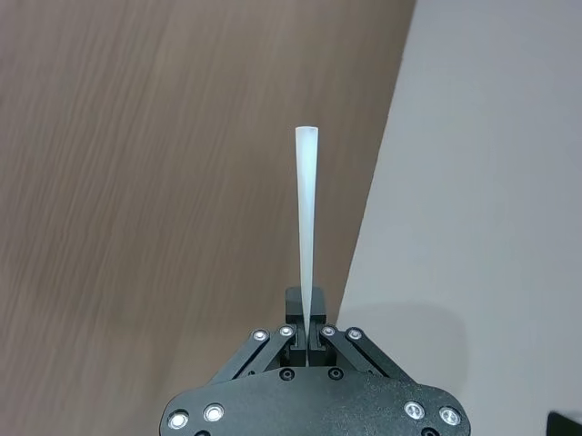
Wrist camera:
The camera's distance to the spot at x=69, y=262 comes out to 27.7 cm.
The image puts the spot at x=135, y=344 at a depth of 35.2 cm.
Along the camera's viewing axis, the spot at x=124, y=240 is 31.1 cm out.
The segment joining the spot at x=567, y=69 and the spot at x=180, y=45 has a length of 48.0 cm.
In terms of distance to the camera, between the spot at x=567, y=69 and the spot at x=180, y=45 the larger belongs to the spot at x=567, y=69.
From the lens, the spot at x=322, y=112 is about 50.7 cm away.
From the lens, the spot at x=511, y=307 is about 48.7 cm away.
